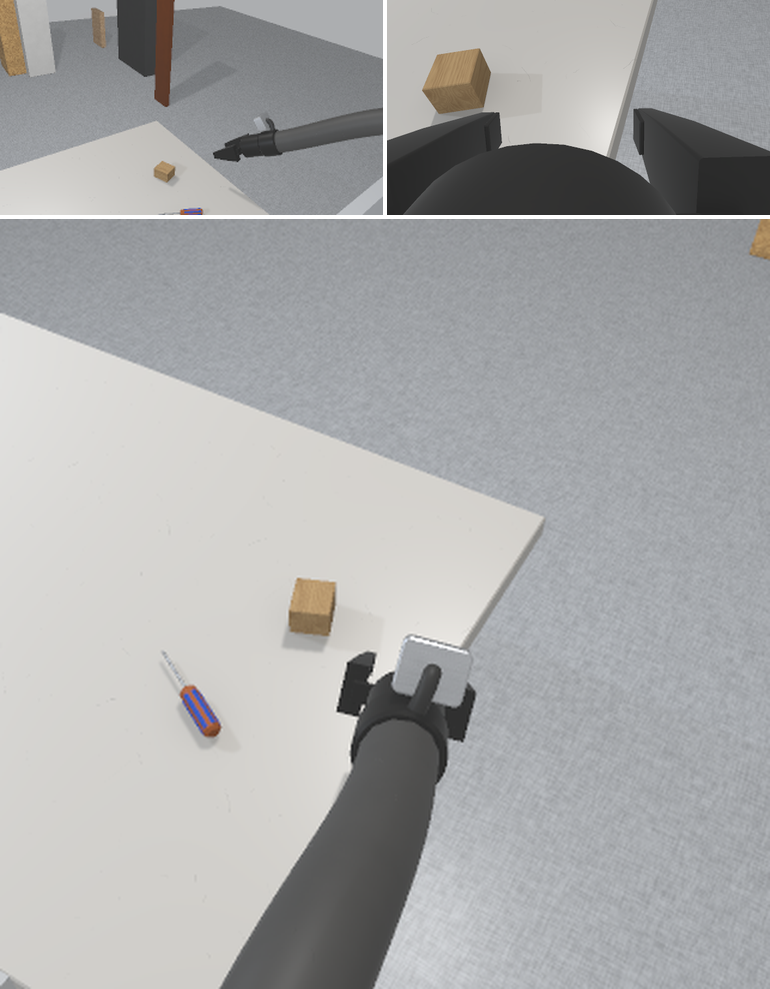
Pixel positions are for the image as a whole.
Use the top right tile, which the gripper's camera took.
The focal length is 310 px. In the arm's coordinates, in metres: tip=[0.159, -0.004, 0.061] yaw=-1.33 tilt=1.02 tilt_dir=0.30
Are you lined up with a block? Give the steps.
Block: at (458, 81)
Where the gripper would land if lowered straight down: (587, 199)
Error right in the picture ≈ -0.106 m
Error up in the picture ≈ 0.097 m
Picture right, in the arm's axes = (cos(yaw), sin(yaw)) = (cos(-1.33), sin(-1.33)) = (0.238, -0.971)
Picture up, in the arm's axes = (-sin(yaw), cos(yaw)) = (0.971, 0.238)
Move = error right × picture right + error up × picture up = -0.106 × (0.238, -0.971) + 0.097 × (0.971, 0.238) = (0.069, 0.126) m
Target = tip + move = (0.159, -0.004) + (0.069, 0.126) = (0.228, 0.122) m
Length of the move = √(0.069² + 0.126²) = 0.144 m
Lined up (within 0.02 m)? 0.144 ≥ 0.02, so no
